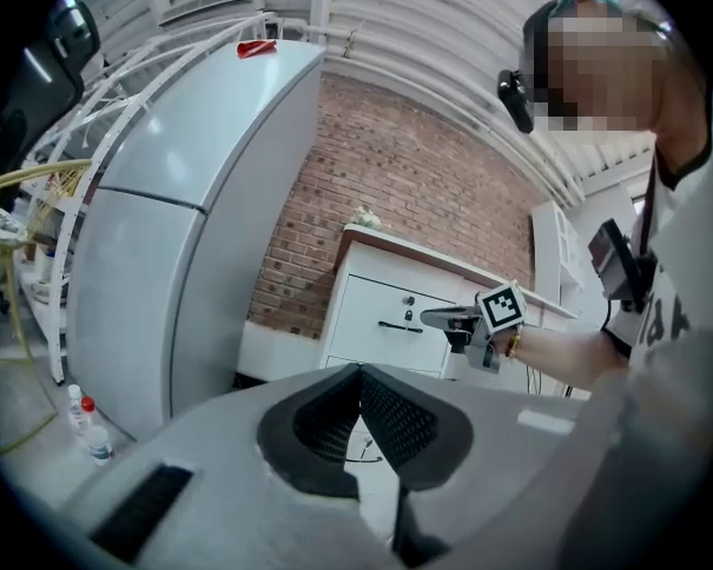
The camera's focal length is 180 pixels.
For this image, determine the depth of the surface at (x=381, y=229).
Roughly 1012 millimeters.

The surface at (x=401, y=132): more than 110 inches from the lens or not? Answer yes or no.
no

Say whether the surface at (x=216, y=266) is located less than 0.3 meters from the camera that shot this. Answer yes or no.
no

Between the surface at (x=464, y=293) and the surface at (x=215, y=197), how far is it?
It's about 694 millimeters.

